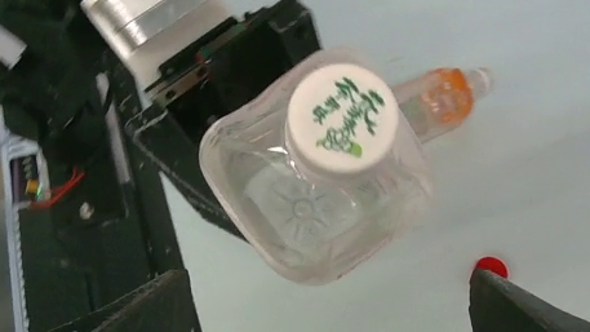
Hey, how wide's the white cap at column 342, row 114? (Unit: mm) Answer: Best guess: 30mm.
Length of the straight line joining the orange-liquid bottle at column 437, row 101 and the white cap at column 342, row 114? (Unit: mm) Answer: 437mm
The orange-liquid bottle at column 437, row 101 or the white cap at column 342, row 114: which one is farther away from the camera? Answer: That's the orange-liquid bottle.
